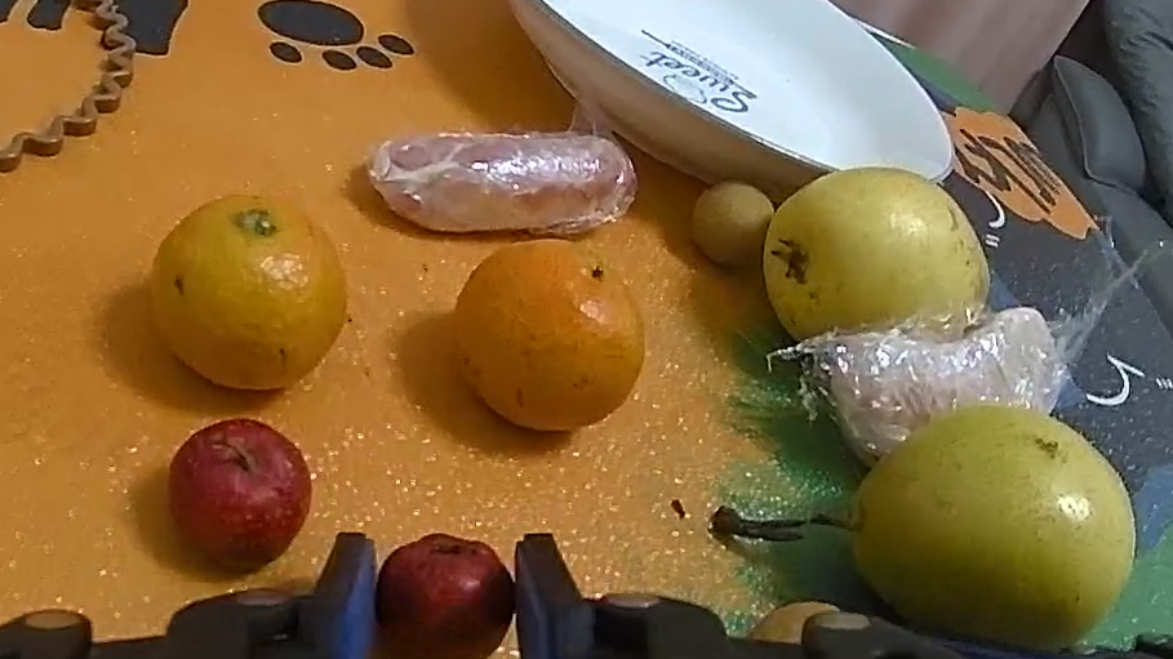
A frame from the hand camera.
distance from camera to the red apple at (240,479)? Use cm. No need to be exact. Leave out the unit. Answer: 16
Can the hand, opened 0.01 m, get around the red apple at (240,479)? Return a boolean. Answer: False
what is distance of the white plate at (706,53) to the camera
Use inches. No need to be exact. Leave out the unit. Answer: 15
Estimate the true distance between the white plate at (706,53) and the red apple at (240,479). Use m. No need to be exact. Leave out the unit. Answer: 0.31
